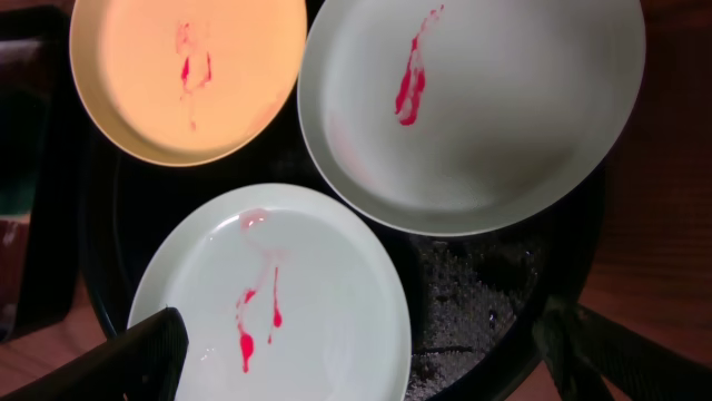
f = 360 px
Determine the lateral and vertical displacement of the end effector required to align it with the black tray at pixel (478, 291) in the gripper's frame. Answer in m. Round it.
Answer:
right: 0.07 metres / down: 0.06 metres
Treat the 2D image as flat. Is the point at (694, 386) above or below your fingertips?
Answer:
below
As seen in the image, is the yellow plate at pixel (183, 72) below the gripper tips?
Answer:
no
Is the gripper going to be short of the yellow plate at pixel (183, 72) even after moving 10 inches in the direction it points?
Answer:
no
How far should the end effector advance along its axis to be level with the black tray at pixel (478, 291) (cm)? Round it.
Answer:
roughly 10 centimetres
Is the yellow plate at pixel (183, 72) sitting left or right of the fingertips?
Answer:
left
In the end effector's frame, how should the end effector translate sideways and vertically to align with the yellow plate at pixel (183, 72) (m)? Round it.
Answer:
left: 0.13 metres / up: 0.05 metres
